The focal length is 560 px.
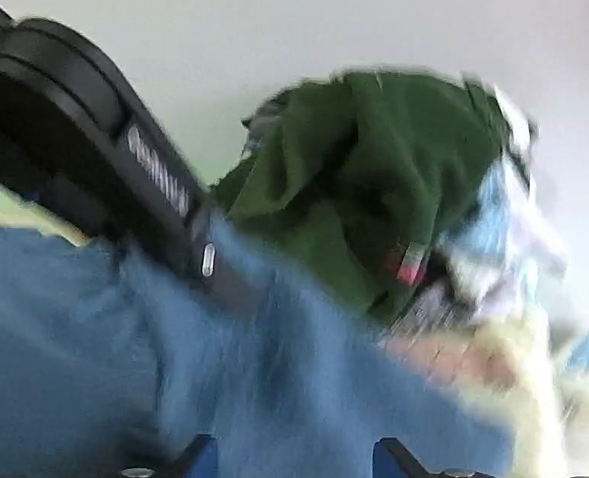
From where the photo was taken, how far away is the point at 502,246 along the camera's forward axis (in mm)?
487

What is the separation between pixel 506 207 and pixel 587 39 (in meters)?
0.267

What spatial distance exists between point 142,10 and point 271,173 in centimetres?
41.5

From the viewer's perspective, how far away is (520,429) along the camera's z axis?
13.84 inches

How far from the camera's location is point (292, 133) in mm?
488

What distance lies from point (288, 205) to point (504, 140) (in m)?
0.241

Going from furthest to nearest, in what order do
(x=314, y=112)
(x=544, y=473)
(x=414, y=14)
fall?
(x=414, y=14)
(x=314, y=112)
(x=544, y=473)

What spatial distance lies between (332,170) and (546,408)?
260 mm

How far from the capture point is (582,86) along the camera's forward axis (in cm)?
59.7

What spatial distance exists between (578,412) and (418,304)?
283 mm

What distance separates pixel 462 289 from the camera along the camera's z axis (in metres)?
0.443

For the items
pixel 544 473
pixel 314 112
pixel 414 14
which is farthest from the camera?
pixel 414 14

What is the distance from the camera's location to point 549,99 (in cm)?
61.6

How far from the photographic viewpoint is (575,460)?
501 millimetres

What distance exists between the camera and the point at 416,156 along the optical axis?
0.462m

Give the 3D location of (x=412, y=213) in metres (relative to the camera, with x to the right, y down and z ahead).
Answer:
(0.090, -0.021, 0.428)

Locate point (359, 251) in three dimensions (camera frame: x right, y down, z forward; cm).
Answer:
(5.1, 1.0, 45.0)

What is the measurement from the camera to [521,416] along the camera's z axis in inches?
14.28

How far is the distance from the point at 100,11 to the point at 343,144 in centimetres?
47.5

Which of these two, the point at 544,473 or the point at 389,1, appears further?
the point at 389,1

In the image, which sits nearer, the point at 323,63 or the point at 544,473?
the point at 544,473

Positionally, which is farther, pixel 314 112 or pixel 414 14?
pixel 414 14

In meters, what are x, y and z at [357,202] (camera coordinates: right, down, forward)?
(0.051, -0.030, 0.461)
